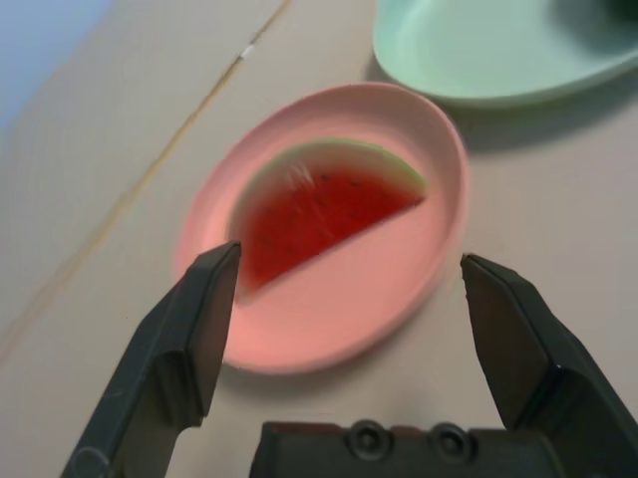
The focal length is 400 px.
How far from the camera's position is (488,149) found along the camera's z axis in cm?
20.8

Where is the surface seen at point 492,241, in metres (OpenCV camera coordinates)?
(0.082, 0.000, 0.184)

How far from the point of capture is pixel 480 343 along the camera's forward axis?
0.358 ft

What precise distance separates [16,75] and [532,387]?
79.3cm

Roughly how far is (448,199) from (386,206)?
3.5 centimetres

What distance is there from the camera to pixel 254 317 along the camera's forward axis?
0.222 metres

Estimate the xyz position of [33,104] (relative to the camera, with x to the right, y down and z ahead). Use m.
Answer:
(-0.468, -0.227, 0.643)

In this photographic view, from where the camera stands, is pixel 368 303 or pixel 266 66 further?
pixel 266 66

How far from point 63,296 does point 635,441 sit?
0.393 metres

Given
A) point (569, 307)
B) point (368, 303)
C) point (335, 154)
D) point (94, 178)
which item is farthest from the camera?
point (94, 178)

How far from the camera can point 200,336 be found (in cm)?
9.0

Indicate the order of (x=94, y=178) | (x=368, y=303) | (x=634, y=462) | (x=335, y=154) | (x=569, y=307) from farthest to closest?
1. (x=94, y=178)
2. (x=335, y=154)
3. (x=368, y=303)
4. (x=569, y=307)
5. (x=634, y=462)

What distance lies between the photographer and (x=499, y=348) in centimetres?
9.8

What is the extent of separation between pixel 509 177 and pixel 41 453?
13.14 inches

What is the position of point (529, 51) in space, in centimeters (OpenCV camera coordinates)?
(12.0, -10.8, 22.0)

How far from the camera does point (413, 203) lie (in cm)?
21.3

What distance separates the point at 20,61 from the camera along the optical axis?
1.993 feet

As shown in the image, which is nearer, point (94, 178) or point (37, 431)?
point (37, 431)

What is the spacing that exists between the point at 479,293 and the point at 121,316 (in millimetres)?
265

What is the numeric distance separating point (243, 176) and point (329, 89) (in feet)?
0.281

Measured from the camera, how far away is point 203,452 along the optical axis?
0.674 feet

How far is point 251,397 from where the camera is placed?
8.12 inches

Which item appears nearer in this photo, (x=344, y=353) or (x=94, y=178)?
(x=344, y=353)
